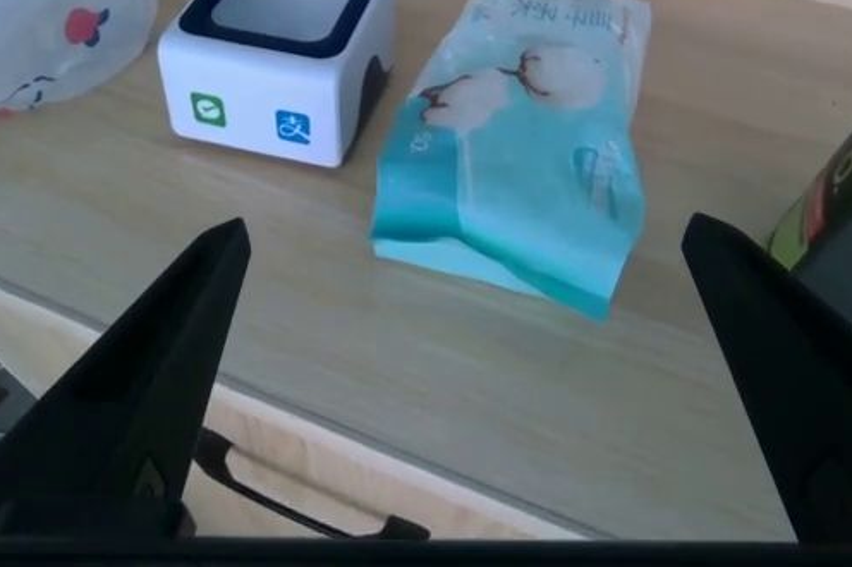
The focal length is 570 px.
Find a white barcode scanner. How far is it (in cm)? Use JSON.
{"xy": [280, 52], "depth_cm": 27.0}
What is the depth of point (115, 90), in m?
0.336
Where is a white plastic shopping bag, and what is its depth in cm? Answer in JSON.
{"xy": [2, 26], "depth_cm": 27.3}
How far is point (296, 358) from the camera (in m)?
0.236
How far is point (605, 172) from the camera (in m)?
0.228
